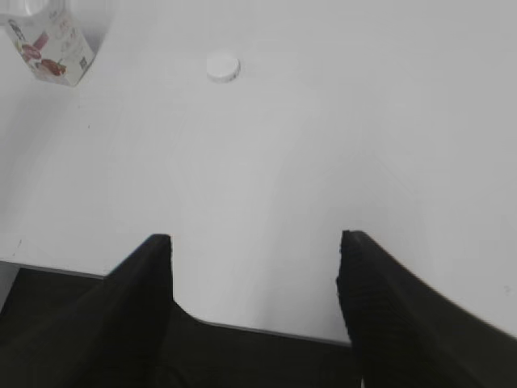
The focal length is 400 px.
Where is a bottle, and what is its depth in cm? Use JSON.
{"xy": [44, 31], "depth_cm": 39.4}
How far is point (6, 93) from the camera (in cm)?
44.8
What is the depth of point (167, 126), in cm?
42.2
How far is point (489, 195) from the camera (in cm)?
37.5
